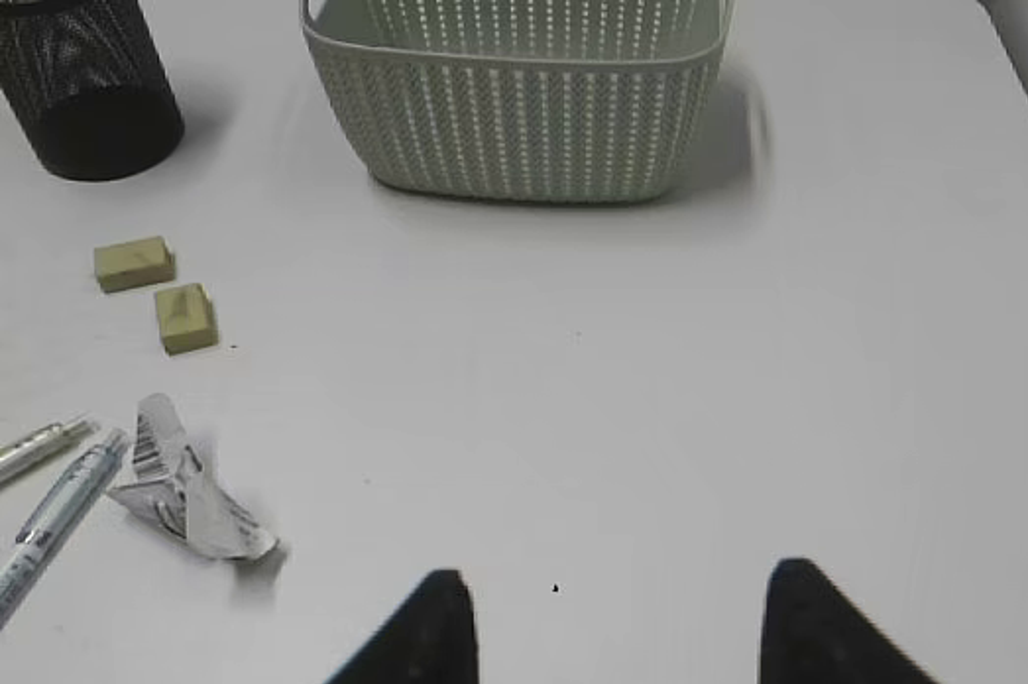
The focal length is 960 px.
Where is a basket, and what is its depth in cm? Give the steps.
Position in the image: (521, 109)
Endpoints: (331, 102), (704, 102)
Apparent size = 704 - 331 = 373 px
True size ≈ 18.1 cm
Distance = focal length * true size / apparent size = 960 * 18.1 / 373 = 46.6 cm
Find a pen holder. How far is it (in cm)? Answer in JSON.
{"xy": [81, 89], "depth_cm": 47.7}
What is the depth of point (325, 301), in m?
0.464
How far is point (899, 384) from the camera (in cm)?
44.0
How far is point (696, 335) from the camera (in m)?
0.456
